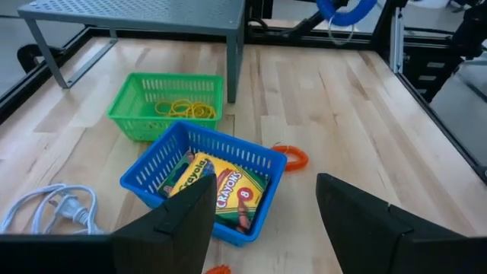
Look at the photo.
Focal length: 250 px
To set a sponge in the opposite half of the image from the part of the green basket seen at [148, 88], should the robot put it in the left or right half?
A: left B: right
Answer:
B
What sign is the green basket seen at [148, 88]'s horizontal offset from centre if leftward counts as positive, negative or positive?
A: positive B: negative
Answer:
A
